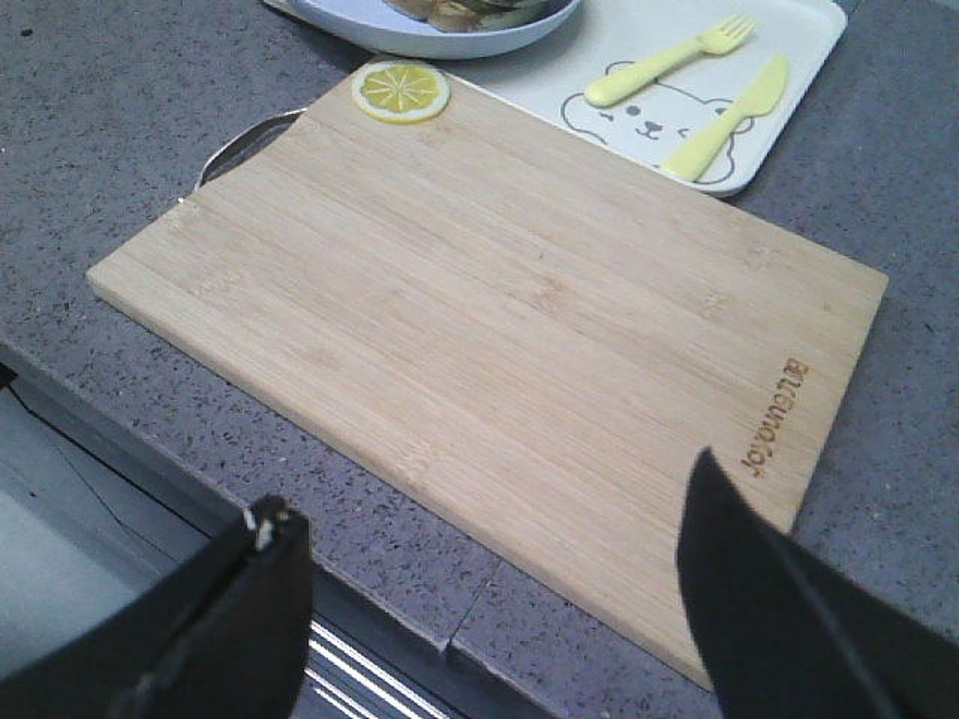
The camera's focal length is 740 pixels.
What's the lateral misalignment of the plate seen at (387,36) relative to the jaws? Measure in centimeters. Round it.
Answer: 6 cm to the left
how much further forward from the jaw tips to the plate seen at (387,36)
Measure in centimeters. Round it.
Answer: 39 cm
